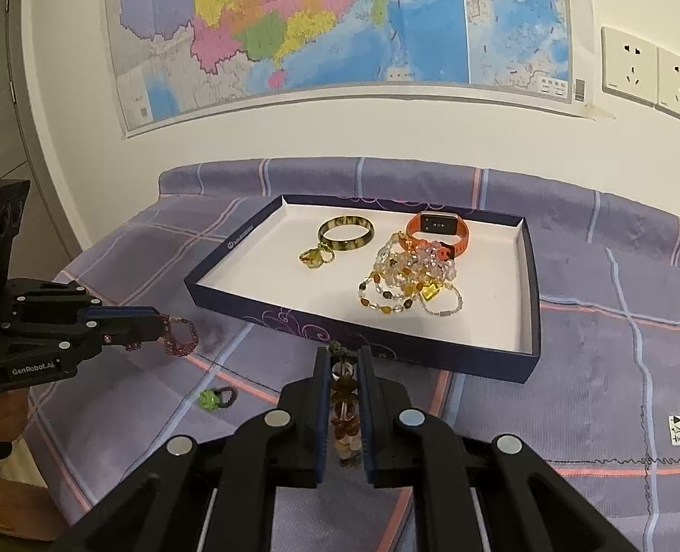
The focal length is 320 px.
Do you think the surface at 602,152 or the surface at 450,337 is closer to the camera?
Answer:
It's the surface at 450,337.
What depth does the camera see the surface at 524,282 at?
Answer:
The surface at 524,282 sits about 24.9 cm away.
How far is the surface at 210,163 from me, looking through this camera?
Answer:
55.7 cm or so.
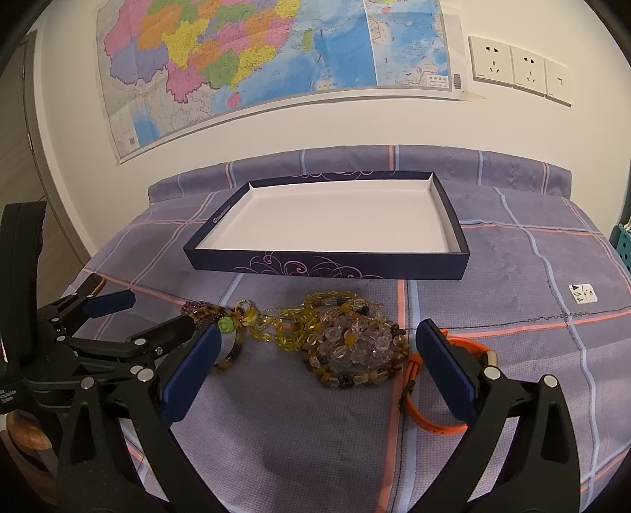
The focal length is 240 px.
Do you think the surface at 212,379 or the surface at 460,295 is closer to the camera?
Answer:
It's the surface at 212,379.
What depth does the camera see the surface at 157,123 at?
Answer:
The surface at 157,123 sits about 45.7 cm away.
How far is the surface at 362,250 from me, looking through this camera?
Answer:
24.7 cm or so.
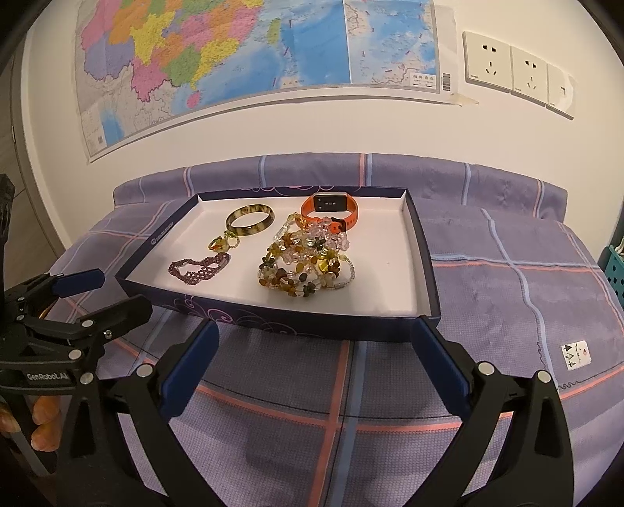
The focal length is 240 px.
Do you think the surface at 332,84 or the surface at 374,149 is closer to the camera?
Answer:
It's the surface at 332,84.
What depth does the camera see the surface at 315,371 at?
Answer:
The surface at 315,371 sits about 14.4 cm away.
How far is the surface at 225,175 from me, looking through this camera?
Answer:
39.8 cm or so.
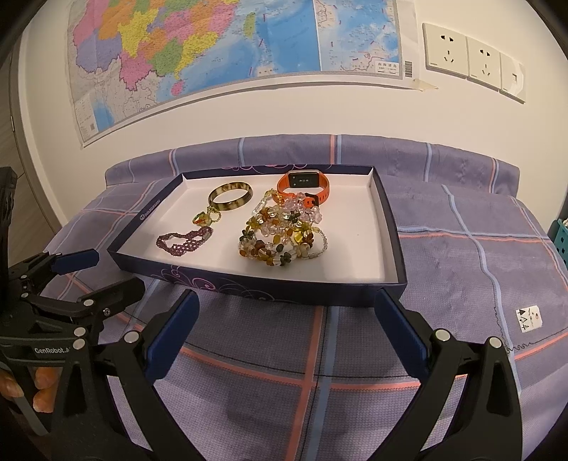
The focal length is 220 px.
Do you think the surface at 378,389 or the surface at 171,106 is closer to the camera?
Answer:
It's the surface at 378,389.
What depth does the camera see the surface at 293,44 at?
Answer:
The surface at 293,44 sits about 25.6 cm away.
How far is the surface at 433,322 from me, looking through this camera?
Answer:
12.7 cm or so.
